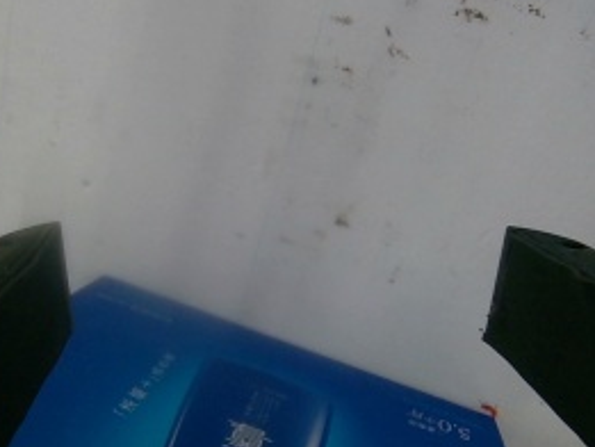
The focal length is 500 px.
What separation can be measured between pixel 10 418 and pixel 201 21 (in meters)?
0.234

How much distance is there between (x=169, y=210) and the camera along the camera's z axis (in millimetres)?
286

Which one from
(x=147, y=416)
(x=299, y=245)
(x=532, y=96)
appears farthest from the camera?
(x=299, y=245)

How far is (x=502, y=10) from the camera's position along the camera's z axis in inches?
9.59

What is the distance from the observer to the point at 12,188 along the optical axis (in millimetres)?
296

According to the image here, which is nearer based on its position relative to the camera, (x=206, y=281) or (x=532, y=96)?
(x=532, y=96)

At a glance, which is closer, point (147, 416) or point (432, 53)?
point (147, 416)

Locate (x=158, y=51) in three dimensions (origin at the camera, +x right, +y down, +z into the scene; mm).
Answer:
(-77, -95, 265)

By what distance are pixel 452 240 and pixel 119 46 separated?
209 mm

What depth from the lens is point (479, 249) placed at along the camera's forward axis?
0.885ft

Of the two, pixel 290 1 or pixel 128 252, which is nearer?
pixel 290 1

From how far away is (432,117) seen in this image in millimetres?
257

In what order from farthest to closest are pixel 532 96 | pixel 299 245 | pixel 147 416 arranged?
1. pixel 299 245
2. pixel 532 96
3. pixel 147 416

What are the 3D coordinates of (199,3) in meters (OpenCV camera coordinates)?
(-0.052, -0.116, 0.257)

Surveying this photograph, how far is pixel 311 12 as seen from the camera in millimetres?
252

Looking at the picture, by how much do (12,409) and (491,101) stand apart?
244 mm

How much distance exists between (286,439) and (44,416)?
0.325 ft

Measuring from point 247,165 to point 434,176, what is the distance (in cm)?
9.8

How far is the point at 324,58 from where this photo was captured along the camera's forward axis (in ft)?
0.842

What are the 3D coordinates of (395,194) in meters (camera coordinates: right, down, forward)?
(0.050, -0.015, 0.268)

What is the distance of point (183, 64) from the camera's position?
0.265 metres

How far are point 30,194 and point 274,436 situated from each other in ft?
0.693

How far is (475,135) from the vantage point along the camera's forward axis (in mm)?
257
